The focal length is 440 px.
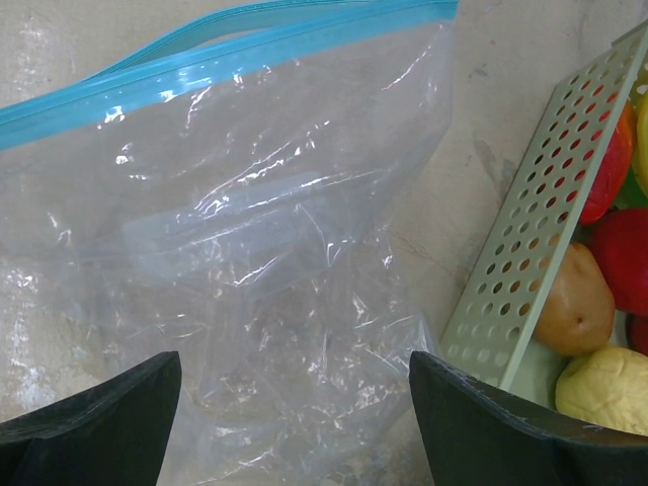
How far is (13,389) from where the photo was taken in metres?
0.22

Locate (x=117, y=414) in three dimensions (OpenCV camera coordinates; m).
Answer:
(-0.044, 0.036, 0.090)

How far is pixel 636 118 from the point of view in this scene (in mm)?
305

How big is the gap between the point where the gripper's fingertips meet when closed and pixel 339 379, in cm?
14.2

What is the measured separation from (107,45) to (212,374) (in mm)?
206

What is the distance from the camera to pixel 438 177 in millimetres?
317

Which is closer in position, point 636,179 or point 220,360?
point 220,360

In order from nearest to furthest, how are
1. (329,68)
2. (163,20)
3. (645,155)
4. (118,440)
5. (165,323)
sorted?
(118,440) < (329,68) < (165,323) < (163,20) < (645,155)

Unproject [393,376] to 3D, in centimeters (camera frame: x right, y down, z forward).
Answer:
(4.5, 8.7, 28.9)

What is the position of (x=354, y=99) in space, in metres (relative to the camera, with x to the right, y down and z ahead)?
(0.013, -0.063, 0.196)

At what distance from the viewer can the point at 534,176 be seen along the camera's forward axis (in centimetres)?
30.8

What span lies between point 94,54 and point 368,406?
27.4 centimetres

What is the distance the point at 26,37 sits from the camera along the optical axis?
24.3cm

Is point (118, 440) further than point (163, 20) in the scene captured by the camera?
No

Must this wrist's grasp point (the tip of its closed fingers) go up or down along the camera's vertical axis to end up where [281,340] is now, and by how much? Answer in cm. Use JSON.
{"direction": "down", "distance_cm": 2.2}

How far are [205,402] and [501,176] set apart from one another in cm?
25.9

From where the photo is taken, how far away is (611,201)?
0.996ft

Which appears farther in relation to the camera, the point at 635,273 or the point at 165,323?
the point at 635,273

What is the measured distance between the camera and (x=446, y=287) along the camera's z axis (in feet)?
1.01

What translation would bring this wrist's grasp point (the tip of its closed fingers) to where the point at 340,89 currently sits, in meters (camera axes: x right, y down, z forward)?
(0.017, -0.105, 0.048)

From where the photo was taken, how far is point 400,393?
0.29m

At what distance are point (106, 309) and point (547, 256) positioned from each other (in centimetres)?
24.8

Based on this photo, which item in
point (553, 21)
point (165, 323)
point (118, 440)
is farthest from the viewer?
point (553, 21)

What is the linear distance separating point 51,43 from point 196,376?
21.2cm

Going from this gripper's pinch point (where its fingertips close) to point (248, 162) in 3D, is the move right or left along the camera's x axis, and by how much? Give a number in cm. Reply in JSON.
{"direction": "left", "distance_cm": 2.2}

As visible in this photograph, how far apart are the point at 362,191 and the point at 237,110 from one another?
0.07 meters

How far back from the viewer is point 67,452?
7.1cm
